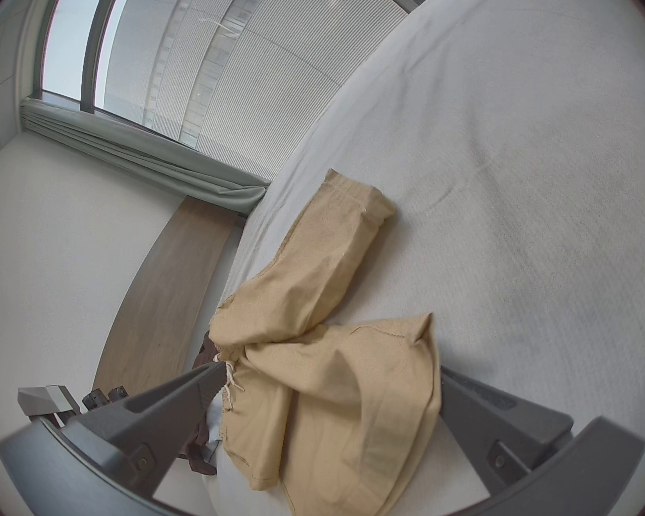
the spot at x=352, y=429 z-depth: 113 mm.
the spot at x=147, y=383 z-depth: 612 mm.
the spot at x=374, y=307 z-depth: 151 mm.
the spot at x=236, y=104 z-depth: 934 mm.
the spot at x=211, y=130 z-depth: 1036 mm.
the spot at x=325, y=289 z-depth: 170 mm.
